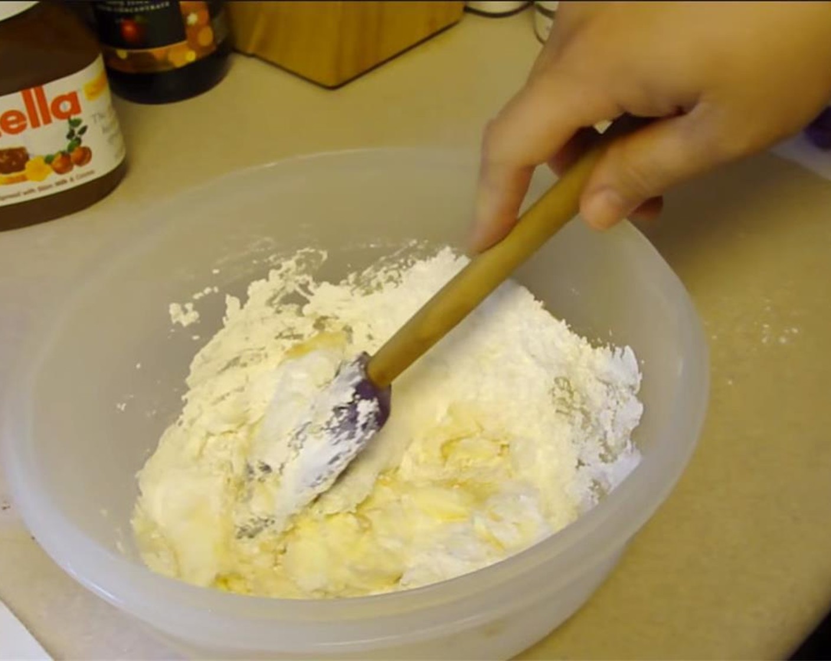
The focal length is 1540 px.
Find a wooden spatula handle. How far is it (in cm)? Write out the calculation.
Location: (491, 265)
Endpoints: (372, 380), (643, 120)
Apparent size = √((643 - 372)² + (380 - 120)²) = 376 px
True size ≈ 13.4 cm
Depth = focal length × true size / apparent size = 1540 × 13.4 / 376 = 54.9 cm
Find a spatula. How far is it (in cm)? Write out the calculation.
Location: (414, 339)
Endpoints: (277, 522), (633, 119)
Apparent size = √((633 - 277)² + (522 - 119)²) = 538 px
True size ≈ 20.2 cm
Depth = focal length × true size / apparent size = 1540 × 20.2 / 538 = 57.8 cm
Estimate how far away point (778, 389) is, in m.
0.602
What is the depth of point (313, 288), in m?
0.653
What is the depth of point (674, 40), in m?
0.447
